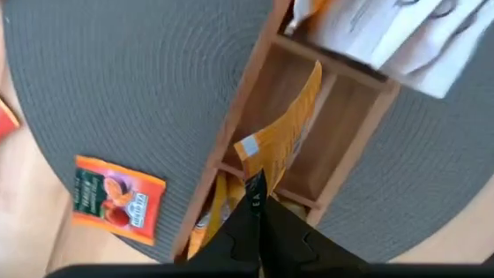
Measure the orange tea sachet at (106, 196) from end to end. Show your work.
True span: about 7.4 cm
Opposite edges: (75, 187), (157, 212)
Apparent span = sqrt((157 - 75)^2 + (212 - 187)^2) = 86 px
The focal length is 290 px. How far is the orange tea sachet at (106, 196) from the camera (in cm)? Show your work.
Depth = focal length * true span / apparent span = 290 * 7.4 / 86 = 25.0 cm
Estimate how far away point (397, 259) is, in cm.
23.8
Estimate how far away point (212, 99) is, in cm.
21.1
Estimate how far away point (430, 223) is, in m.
0.22
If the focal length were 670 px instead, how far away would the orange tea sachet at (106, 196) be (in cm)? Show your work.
Depth = focal length * true span / apparent span = 670 * 7.4 / 86 = 57.7 cm
